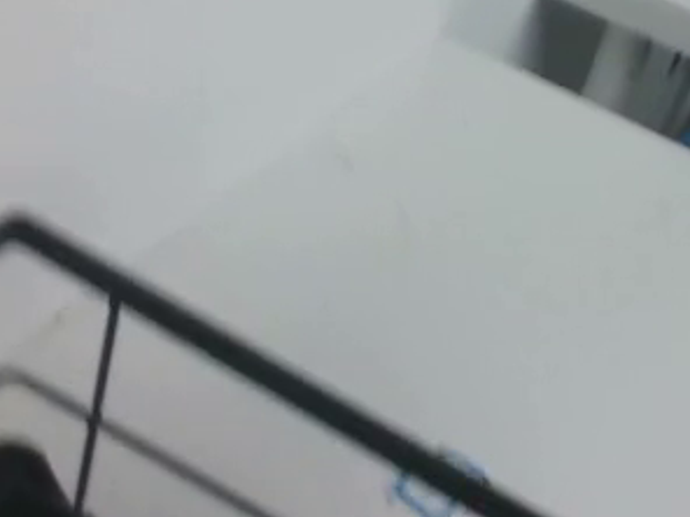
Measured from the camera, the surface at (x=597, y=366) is 67.6 cm away.
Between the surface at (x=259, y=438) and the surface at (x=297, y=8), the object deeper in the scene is the surface at (x=297, y=8).
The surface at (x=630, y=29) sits 108.0 cm from the camera.
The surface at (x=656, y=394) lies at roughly 66.9 cm from the camera.
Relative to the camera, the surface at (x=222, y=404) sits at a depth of 60.2 cm.
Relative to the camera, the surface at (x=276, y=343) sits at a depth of 63.6 cm.
